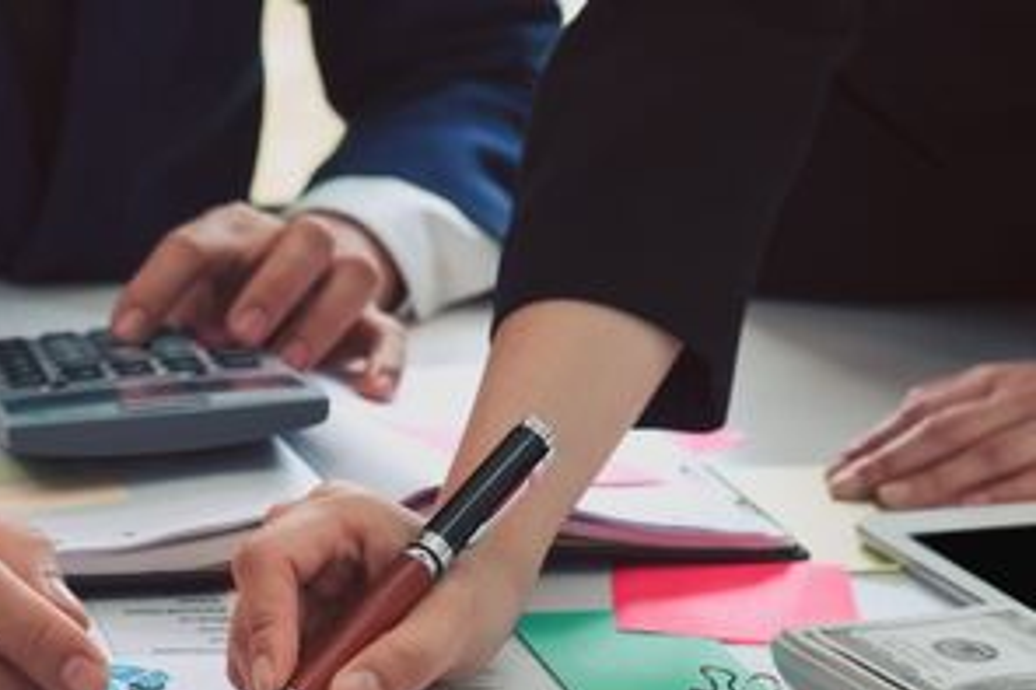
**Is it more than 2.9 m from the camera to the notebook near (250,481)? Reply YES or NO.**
NO

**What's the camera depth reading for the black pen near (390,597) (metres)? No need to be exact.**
1.1 m

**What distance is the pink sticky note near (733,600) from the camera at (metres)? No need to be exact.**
1.2 m

